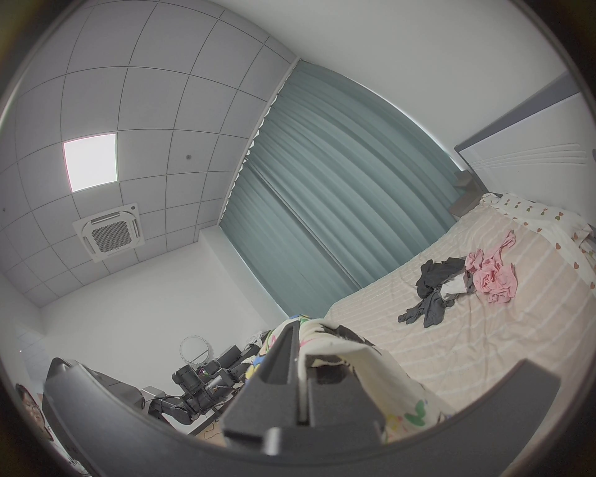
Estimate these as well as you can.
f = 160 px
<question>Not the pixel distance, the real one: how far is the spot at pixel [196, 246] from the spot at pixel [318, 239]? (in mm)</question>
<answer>2699</answer>
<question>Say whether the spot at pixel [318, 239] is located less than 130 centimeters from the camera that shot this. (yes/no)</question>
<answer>no</answer>
